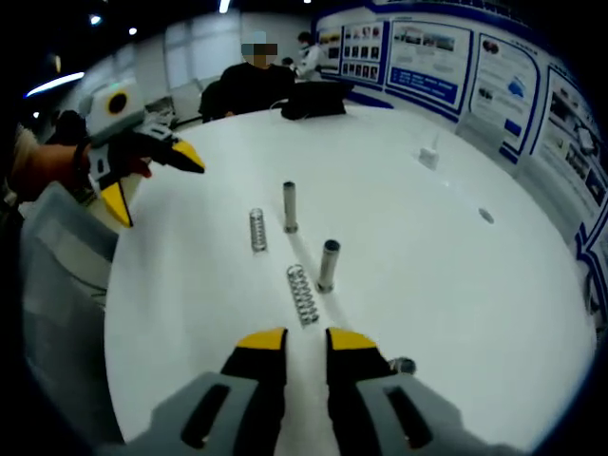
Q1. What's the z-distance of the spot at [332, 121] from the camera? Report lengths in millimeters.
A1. ~515 mm

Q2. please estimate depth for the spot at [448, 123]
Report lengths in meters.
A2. ~1.485 m

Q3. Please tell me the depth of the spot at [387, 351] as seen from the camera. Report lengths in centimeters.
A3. ~13.2 cm

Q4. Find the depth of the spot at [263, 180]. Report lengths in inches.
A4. ~11.2 in

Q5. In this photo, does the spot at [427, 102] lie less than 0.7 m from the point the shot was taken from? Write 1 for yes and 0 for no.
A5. 0

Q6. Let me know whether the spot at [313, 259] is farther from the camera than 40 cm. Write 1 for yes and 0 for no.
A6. 0

